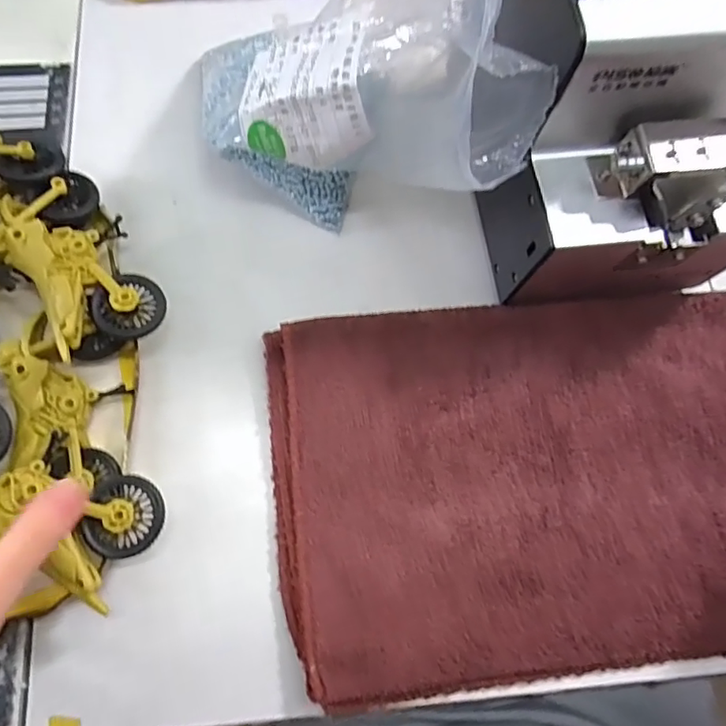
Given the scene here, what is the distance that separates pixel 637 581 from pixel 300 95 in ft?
0.987

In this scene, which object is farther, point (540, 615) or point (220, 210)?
point (220, 210)

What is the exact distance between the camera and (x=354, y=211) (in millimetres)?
353

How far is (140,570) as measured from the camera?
290mm

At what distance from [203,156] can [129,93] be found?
2.88 inches

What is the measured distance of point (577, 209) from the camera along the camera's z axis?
0.275m

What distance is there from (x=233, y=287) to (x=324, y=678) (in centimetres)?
21.2

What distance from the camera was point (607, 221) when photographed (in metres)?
0.274

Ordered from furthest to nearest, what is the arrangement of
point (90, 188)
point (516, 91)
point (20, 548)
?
point (90, 188) > point (516, 91) > point (20, 548)

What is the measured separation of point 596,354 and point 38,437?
31.0 cm

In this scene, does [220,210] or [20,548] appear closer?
[20,548]

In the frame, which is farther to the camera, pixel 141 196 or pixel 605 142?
pixel 141 196

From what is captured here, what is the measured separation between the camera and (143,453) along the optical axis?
0.303 m

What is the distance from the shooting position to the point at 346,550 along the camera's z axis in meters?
0.294

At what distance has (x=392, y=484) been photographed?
307 mm

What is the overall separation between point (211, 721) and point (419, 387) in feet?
0.647

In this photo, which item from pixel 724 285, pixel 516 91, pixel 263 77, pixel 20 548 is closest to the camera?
pixel 20 548

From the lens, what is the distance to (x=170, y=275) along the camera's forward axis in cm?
32.7

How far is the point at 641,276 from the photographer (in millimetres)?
318

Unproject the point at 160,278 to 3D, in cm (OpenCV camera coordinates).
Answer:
(-12.1, -5.1, 32.6)

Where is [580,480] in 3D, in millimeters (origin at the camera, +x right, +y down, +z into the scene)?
(118, 64, 318)

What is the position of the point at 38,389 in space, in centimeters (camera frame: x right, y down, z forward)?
(-16.8, 1.3, 28.3)

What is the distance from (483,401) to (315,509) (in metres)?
0.112
